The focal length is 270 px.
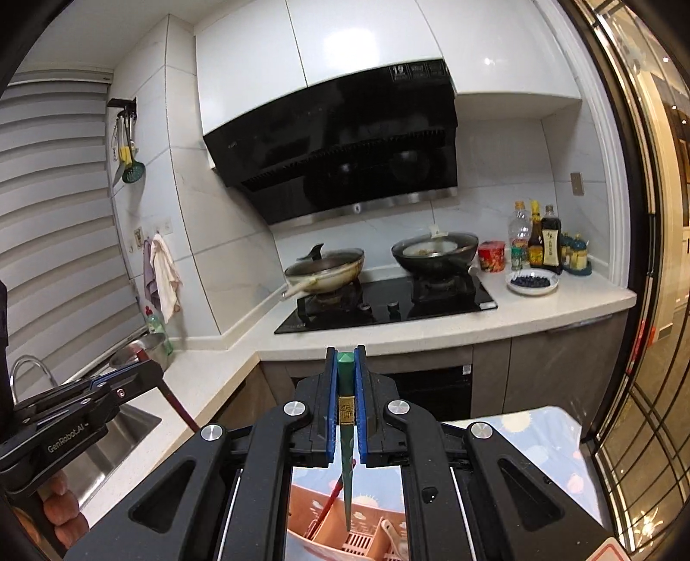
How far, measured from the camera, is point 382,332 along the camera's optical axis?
30.65 inches

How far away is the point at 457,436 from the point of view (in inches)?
2.60

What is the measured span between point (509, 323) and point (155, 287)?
46.34 inches

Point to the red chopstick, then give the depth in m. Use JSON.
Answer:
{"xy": [328, 505], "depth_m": 0.239}

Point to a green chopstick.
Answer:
(346,432)

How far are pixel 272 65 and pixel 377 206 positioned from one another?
2.445 ft

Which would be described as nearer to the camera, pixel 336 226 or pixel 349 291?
pixel 349 291

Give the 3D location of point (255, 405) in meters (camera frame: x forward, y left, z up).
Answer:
(0.796, 0.303, -0.383)

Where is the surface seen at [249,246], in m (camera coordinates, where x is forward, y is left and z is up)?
(1.126, 0.430, 0.195)

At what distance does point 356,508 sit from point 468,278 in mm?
802

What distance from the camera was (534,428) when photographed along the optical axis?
14.42 inches

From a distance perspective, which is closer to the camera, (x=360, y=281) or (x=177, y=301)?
(x=177, y=301)

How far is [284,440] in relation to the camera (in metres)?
0.061

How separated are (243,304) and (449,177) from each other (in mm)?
987

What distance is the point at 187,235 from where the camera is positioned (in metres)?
0.769

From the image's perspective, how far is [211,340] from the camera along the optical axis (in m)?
0.883

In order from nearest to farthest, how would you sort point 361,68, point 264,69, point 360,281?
1. point 361,68
2. point 264,69
3. point 360,281

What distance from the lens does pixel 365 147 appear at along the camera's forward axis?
0.895 m

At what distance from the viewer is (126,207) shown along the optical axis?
2.615 ft

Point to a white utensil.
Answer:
(395, 535)
